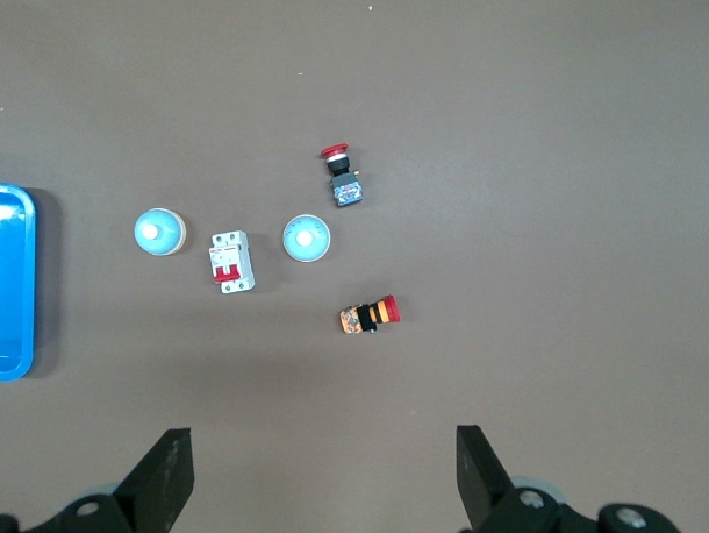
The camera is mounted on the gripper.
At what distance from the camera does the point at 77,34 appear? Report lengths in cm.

59.9 cm

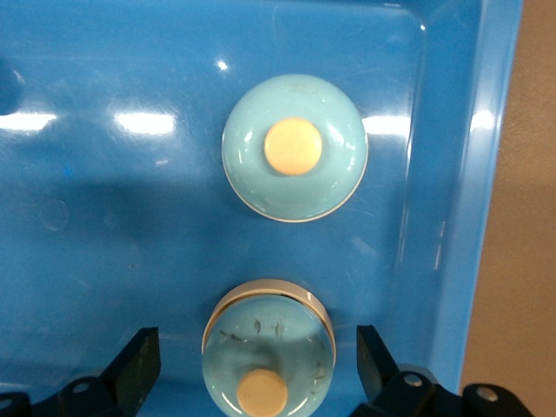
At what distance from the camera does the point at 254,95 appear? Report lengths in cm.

12.8 cm

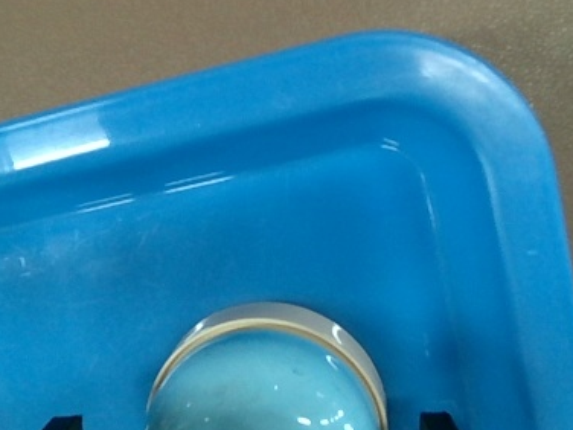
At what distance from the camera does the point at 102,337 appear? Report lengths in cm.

16.9 cm

